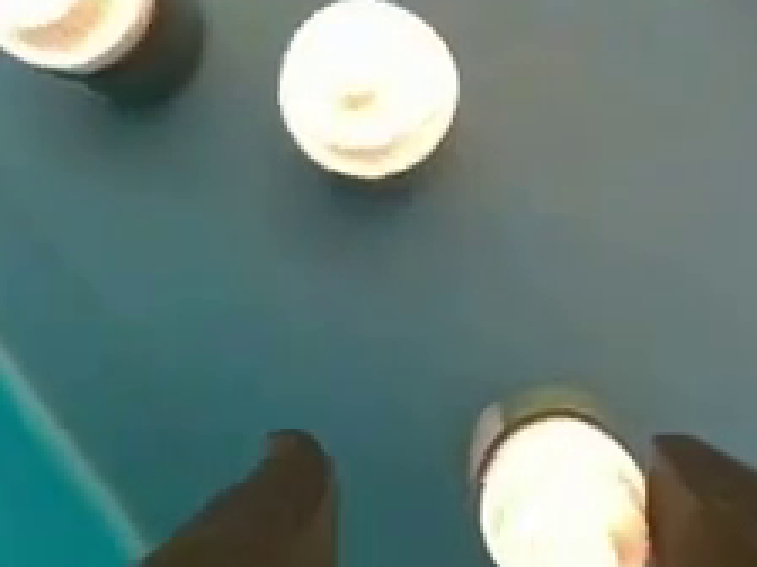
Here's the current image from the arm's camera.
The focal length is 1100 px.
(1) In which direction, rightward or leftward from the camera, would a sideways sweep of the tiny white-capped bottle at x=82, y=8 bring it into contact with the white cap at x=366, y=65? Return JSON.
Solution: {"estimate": "rightward"}
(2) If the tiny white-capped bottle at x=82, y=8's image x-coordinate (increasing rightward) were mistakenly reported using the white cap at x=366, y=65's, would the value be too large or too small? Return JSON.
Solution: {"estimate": "too large"}
